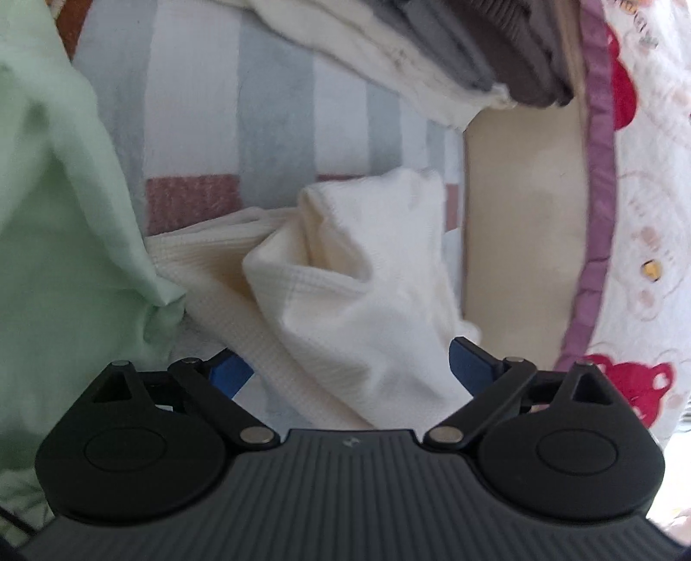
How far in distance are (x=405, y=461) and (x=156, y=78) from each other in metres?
0.169

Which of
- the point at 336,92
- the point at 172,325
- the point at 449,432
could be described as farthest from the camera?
the point at 336,92

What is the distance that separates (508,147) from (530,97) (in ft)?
0.765

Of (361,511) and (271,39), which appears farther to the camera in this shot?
(271,39)

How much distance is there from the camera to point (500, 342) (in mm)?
538

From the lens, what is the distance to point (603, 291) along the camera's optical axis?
40.7cm

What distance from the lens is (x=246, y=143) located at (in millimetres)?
158

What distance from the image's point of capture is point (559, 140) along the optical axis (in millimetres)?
415

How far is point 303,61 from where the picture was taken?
17.7cm

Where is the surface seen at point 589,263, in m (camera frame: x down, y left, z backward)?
(-0.019, -0.386, -0.420)

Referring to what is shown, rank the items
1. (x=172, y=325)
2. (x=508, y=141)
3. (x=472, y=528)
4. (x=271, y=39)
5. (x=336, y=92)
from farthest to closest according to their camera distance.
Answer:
(x=508, y=141), (x=336, y=92), (x=271, y=39), (x=172, y=325), (x=472, y=528)

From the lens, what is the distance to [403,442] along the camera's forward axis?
0.060 m

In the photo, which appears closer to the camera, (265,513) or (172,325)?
(265,513)

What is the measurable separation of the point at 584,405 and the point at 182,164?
0.583 feet

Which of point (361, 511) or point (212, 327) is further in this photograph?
point (212, 327)

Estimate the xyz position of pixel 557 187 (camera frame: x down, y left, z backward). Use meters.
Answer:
(-0.142, -0.336, -0.435)

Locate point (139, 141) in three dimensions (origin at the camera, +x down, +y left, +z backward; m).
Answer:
(-0.058, 0.092, -0.109)

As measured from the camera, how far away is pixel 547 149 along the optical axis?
431 millimetres

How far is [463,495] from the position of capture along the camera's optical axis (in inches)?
1.76

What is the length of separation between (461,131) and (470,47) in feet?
0.791

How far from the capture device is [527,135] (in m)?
0.446

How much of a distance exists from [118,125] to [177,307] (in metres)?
0.083

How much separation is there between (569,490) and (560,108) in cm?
56.8
